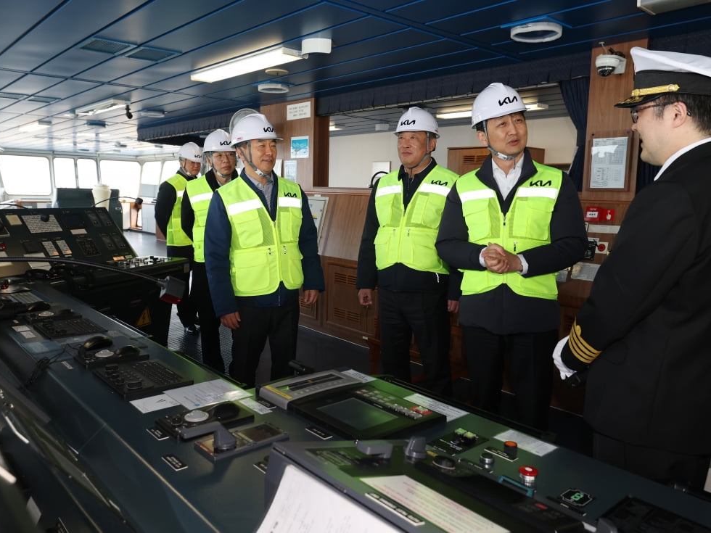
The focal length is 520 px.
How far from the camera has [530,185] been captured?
84.2 inches

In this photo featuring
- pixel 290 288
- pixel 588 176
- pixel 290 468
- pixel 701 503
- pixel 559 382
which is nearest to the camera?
pixel 290 468

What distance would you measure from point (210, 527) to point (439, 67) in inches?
172

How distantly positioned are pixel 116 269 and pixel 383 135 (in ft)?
32.9

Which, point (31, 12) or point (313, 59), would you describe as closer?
point (31, 12)

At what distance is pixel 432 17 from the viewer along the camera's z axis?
321cm

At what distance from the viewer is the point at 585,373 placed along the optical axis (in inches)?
58.3

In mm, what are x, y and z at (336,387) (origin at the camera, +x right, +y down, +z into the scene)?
(-48, 314, 1358)

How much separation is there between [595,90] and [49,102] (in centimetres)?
688

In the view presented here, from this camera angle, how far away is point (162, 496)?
94cm

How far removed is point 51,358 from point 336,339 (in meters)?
3.28

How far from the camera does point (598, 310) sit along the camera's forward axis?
1314 mm

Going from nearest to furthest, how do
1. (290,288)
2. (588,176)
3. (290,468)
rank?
(290,468) < (290,288) < (588,176)

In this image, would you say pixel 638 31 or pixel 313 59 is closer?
pixel 638 31

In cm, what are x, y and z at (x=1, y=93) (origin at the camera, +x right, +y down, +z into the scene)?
(-441, -216, 653)

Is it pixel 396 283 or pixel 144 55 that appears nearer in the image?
pixel 396 283

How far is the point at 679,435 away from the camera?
50.5 inches

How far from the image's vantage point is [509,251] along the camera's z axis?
2090mm

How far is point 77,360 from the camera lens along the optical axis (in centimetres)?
164

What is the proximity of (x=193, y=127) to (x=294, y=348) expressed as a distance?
6.68 meters

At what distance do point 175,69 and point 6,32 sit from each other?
1.38m

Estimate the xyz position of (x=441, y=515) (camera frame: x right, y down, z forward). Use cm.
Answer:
(10, 29, 61)

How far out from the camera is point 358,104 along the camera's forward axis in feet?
18.8
